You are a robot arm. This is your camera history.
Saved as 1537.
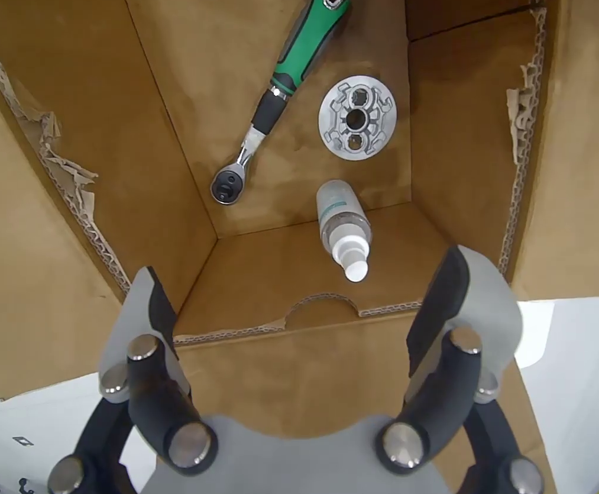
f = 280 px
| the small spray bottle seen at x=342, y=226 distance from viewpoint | 0.20 m |
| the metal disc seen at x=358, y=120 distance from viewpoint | 0.22 m |
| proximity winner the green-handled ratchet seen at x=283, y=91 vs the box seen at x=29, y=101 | The box |
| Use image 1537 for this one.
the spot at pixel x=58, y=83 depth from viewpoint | 0.14 m |
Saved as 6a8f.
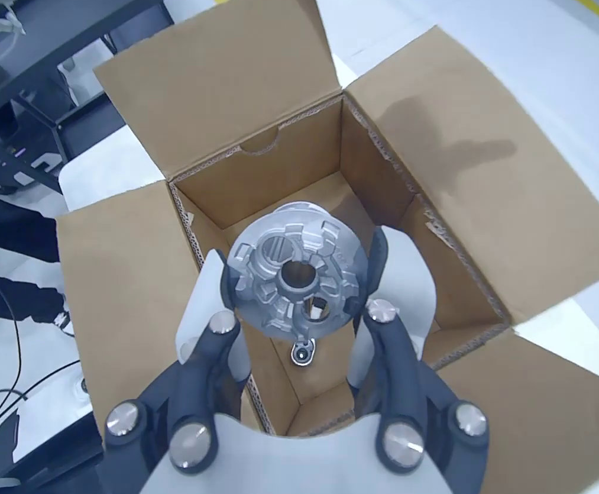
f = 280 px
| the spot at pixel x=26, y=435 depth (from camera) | 0.69 m |
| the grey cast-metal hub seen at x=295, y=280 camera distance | 0.11 m |
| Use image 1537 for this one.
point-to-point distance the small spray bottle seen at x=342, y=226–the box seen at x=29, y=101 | 0.18 m |
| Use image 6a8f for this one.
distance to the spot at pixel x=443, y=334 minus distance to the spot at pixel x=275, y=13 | 0.07 m |
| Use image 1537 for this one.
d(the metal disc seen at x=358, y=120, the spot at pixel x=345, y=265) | 0.12 m |
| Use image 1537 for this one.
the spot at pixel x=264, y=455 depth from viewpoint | 0.06 m |
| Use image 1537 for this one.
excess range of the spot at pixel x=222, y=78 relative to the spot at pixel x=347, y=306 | 0.05 m |
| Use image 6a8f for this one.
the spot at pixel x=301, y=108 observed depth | 0.32 m |
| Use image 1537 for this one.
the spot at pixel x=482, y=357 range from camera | 0.07 m |
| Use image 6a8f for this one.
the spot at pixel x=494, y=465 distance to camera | 0.14 m |
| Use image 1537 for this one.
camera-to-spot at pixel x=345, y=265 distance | 0.18 m |
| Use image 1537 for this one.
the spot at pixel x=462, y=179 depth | 0.18 m |
